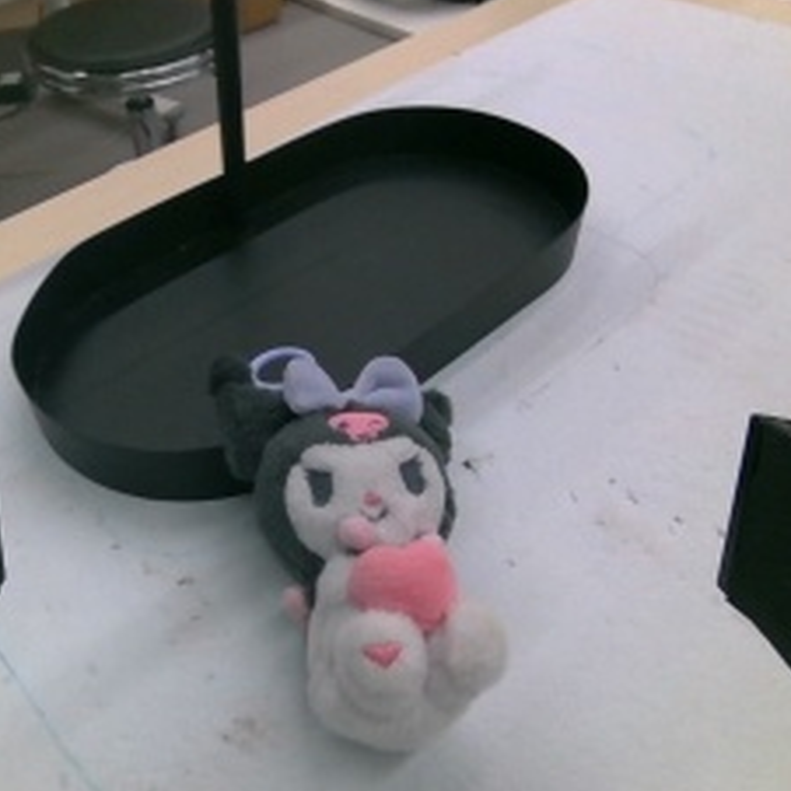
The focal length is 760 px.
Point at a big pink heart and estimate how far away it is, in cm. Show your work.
Position in the image: (404, 582)
Opposite edges: (357, 557), (455, 593)
Span in pixels = √((455 - 357)² + (593 - 557)²) = 104 px
Real span ≈ 2.7 cm
Depth = focal length · real span / span in pixels = 760 · 2.7 / 104 = 19.7 cm
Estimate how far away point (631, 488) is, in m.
0.278
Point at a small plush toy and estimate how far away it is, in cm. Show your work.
Position in the image: (337, 453)
Opposite edges: (324, 371), (412, 746)
Span in pixels = √((412 - 324)² + (746 - 371)²) = 385 px
Real span ≈ 11.7 cm
Depth = focal length · real span / span in pixels = 760 · 11.7 / 385 = 23.1 cm
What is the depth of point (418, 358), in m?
0.306
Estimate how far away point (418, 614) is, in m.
0.194
